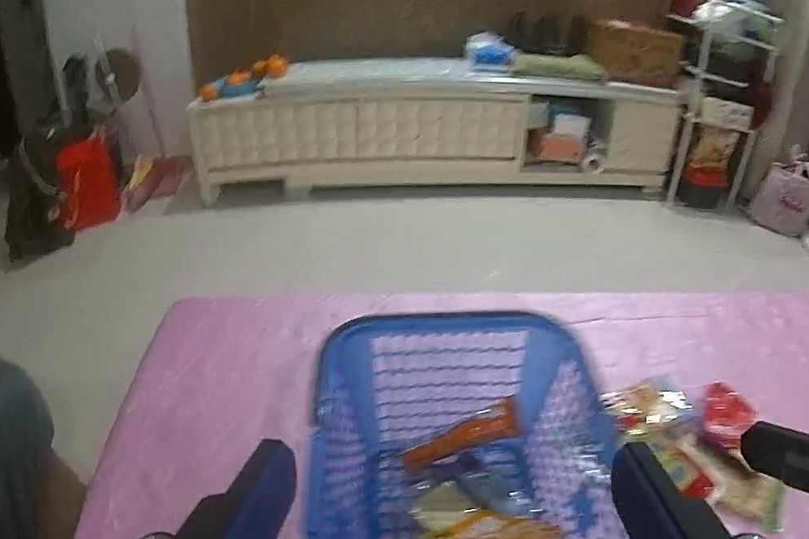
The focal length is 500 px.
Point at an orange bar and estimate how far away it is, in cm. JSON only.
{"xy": [461, 432], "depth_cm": 36.2}
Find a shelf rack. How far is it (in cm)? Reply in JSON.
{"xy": [687, 141], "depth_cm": 156.0}
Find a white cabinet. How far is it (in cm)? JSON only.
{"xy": [427, 131], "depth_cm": 150.7}
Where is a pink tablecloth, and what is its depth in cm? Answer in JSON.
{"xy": [215, 360], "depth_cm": 45.6}
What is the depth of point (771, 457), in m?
0.129
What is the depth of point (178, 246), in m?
1.369
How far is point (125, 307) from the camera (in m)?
1.144
